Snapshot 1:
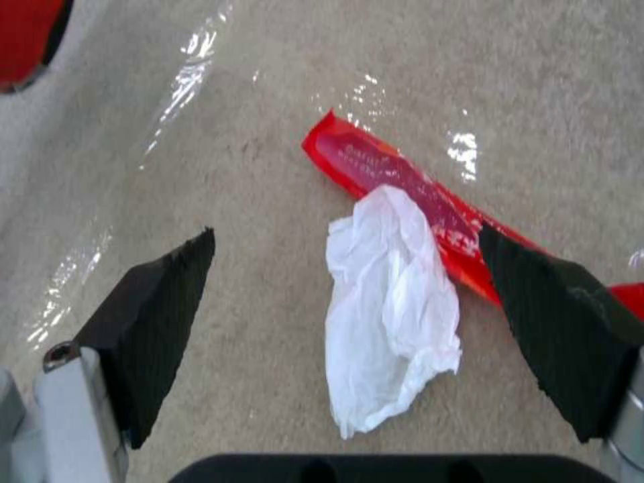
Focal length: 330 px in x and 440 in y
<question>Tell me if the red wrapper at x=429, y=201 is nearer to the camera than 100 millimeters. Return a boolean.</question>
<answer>False</answer>
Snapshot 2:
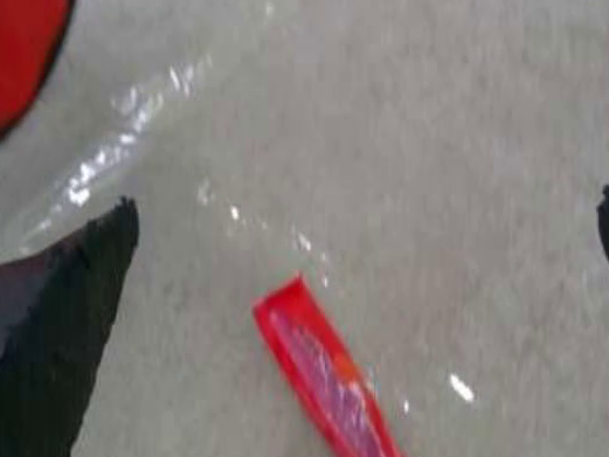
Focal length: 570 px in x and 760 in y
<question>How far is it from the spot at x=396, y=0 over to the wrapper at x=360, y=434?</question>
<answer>approx 285 millimeters</answer>
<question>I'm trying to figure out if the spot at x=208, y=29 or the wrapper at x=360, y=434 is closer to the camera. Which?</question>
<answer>The wrapper at x=360, y=434.</answer>
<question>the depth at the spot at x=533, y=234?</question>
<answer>Roughly 372 millimeters.</answer>
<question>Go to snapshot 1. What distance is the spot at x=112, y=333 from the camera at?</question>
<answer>Somewhere near 72 millimeters.</answer>
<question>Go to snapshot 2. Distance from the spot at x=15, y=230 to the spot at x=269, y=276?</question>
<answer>Best guess: 195 millimeters.</answer>
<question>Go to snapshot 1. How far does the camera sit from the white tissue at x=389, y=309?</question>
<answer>Depth: 195 millimeters.</answer>
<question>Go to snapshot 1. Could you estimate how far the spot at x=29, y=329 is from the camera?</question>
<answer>Around 304 millimeters.</answer>
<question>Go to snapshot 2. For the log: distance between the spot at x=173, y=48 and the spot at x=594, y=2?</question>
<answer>Close to 347 millimeters.</answer>
